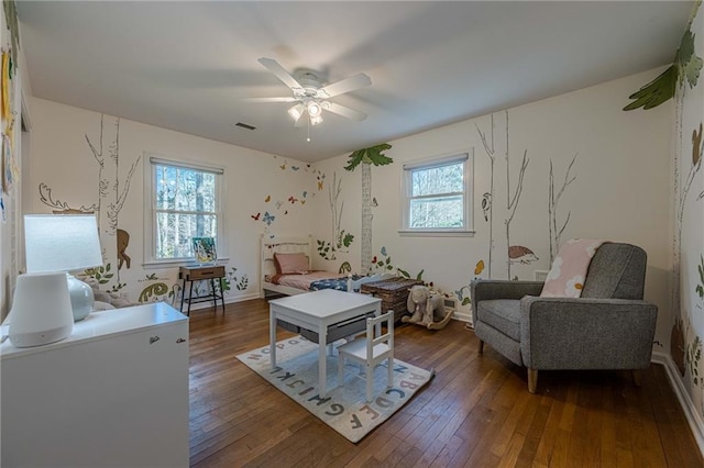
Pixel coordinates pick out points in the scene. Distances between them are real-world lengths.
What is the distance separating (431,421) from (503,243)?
2179 millimetres

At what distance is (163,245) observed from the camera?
3.72m

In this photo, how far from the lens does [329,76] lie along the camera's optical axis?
2391mm

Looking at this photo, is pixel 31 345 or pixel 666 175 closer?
pixel 31 345

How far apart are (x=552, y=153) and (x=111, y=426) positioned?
3.70 meters

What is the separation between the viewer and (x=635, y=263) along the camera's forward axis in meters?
1.97

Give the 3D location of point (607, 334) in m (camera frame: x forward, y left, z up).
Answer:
(1.85, -1.64, -0.65)

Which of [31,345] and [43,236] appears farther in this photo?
[43,236]

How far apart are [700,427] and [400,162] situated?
3.42 meters

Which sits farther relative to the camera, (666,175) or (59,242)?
(666,175)

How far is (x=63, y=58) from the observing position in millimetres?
2193

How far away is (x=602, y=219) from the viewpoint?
2.60 meters

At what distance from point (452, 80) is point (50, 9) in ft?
9.04

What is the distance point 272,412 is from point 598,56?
3.35 meters

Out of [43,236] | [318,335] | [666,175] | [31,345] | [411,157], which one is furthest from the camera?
[411,157]

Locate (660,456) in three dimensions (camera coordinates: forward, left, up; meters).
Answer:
(1.37, -1.46, -1.06)

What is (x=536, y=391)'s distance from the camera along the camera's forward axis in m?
1.92

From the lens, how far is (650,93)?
7.72ft

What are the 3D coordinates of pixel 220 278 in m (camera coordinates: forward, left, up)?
(3.96, 1.80, -0.61)

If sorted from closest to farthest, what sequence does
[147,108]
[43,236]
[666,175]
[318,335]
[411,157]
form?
[43,236] → [318,335] → [666,175] → [147,108] → [411,157]

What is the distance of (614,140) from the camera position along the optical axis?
8.30 ft

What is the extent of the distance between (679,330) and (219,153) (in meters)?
5.04

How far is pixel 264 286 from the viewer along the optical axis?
14.9 ft
